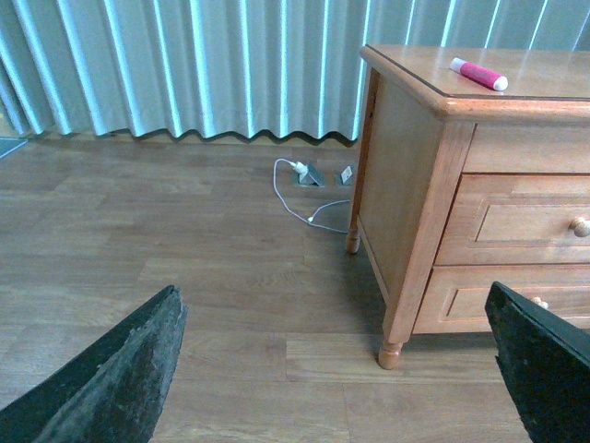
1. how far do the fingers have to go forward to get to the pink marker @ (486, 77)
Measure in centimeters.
Still 37.5 cm.
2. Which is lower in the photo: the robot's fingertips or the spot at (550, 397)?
The spot at (550, 397) is lower in the photo.
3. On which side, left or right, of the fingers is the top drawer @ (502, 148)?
The top drawer @ (502, 148)? right.
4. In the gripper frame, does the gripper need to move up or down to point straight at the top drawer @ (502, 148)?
Move the gripper down.
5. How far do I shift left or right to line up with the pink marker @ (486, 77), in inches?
Best guess: 8.4 in to the right.
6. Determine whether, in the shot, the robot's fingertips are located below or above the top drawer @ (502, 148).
In the shot, the robot's fingertips are below the top drawer @ (502, 148).
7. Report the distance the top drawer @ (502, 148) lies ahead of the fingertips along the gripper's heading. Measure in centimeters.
I'd say 33.9 cm.
